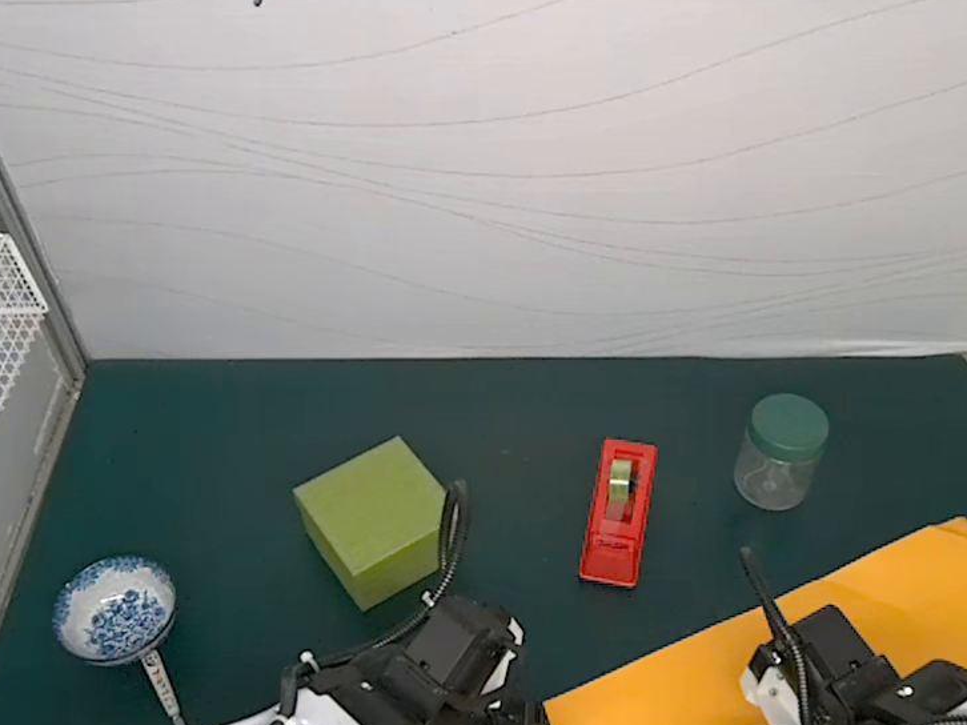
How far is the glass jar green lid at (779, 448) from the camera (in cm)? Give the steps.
True span ≈ 14.3 cm
Endpoints: (760, 505), (798, 390)
Span in pixels = √((798 − 760)² + (505 − 390)²) = 121 px
Focal length ≈ 970 px
Depth = focal length × true span / span in pixels = 970 × 14.3 / 121 = 114.6 cm
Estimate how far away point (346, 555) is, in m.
0.972
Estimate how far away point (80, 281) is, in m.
1.179
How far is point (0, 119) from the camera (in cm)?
101.5
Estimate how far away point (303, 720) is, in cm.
59.2
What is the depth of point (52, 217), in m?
1.101
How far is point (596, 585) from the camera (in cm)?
103.3
